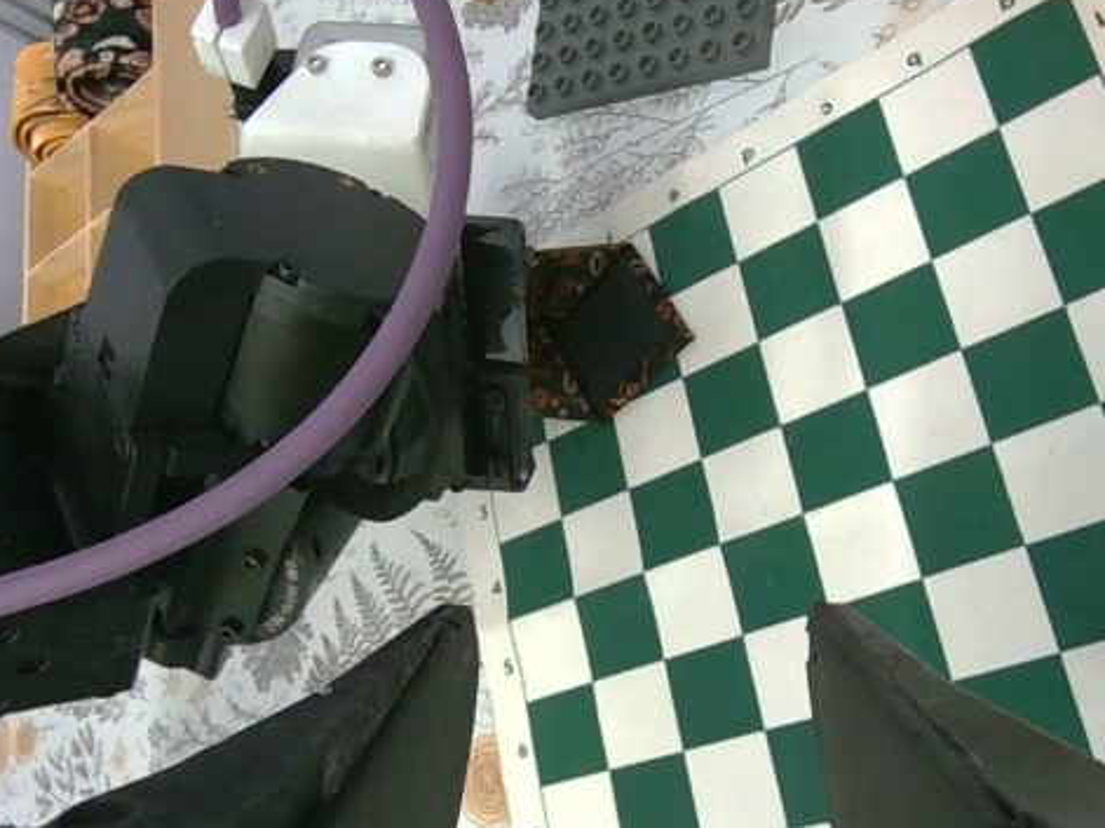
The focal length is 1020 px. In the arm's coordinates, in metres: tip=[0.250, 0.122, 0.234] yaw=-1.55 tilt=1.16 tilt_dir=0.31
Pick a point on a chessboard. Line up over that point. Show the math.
Chessboard: pixel (977, 435)
Where the gripper would land: (1031, 669)
Error right in the picture ~ -0.011 m
Error up in the picture ~ 0.081 m
Picture right, in the arm's axes = (cos(yaw), sin(yaw)) = (cos(-1.55), sin(-1.55)) = (0.021, -1.000)
Picture up, in the arm's axes = (-sin(yaw), cos(yaw)) = (1.000, 0.021)
Move = error right * picture right + error up * picture up = -0.011 * (0.021, -1.000) + 0.081 * (1.000, 0.021) = (0.081, 0.013) m
Target = tip + move = (0.250, 0.122) + (0.081, 0.013) = (0.331, 0.135) m
Length of the move = sqrt(0.081**2 + 0.013**2) = 0.082 m
Lined up already (within 0.02 m)? 0.082 >= 0.02, so no
